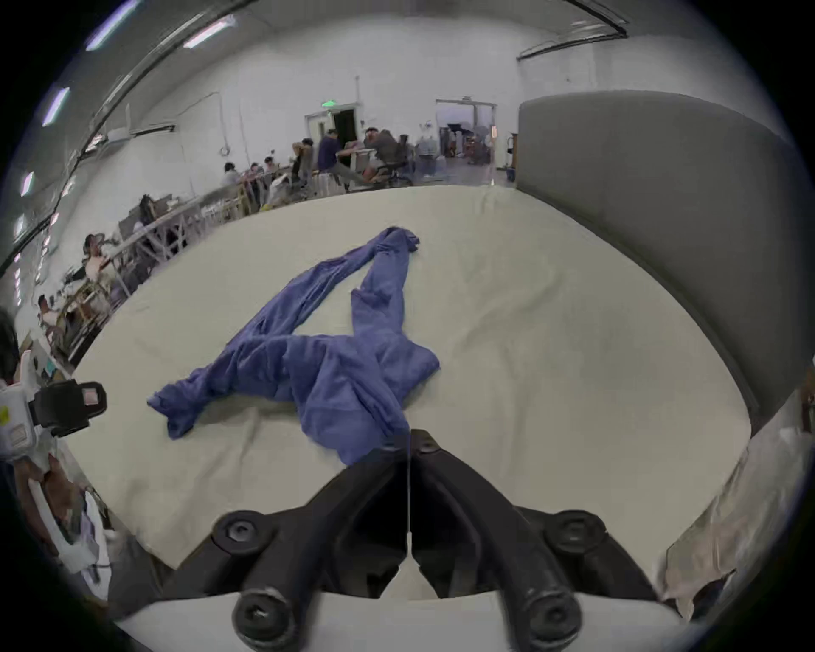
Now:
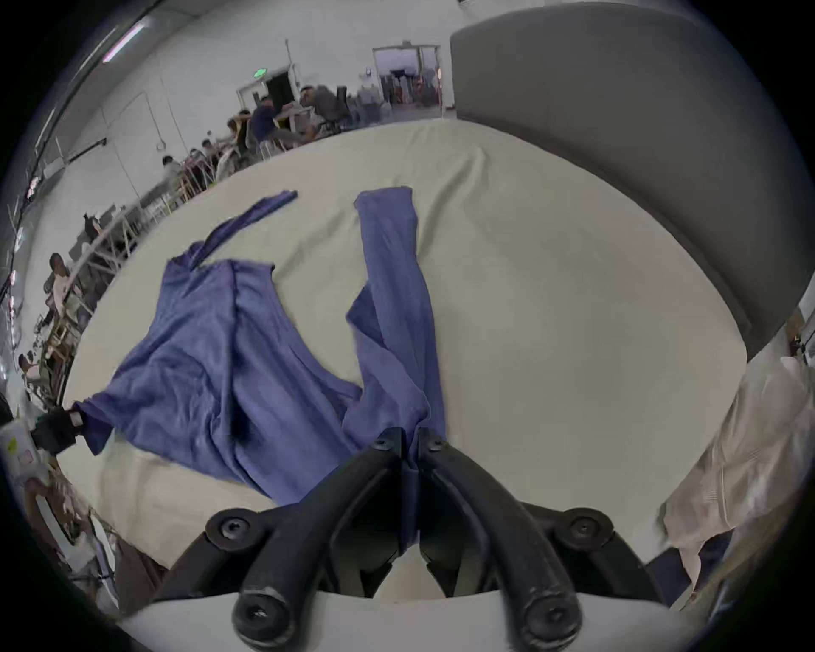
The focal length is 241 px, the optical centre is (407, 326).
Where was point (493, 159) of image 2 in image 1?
[557, 247]
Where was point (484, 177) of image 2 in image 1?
[553, 268]
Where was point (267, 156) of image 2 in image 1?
[325, 190]
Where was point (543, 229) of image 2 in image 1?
[602, 329]
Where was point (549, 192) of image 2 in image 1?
[606, 288]
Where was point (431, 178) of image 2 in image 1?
[508, 262]
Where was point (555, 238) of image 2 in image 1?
[611, 339]
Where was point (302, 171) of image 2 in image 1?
[378, 223]
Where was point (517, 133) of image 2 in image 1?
[574, 214]
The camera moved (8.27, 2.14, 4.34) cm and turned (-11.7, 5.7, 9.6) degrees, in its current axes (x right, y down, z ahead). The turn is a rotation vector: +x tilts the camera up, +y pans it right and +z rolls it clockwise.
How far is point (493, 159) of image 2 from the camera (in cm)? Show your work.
In image 1: (557, 247)
Lens distortion: too large to triangulate
Depth by eye ≈ 43.0 cm
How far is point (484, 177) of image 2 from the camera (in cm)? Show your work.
In image 1: (553, 268)
Lens distortion: too large to triangulate
Depth by eye ≈ 36.3 cm
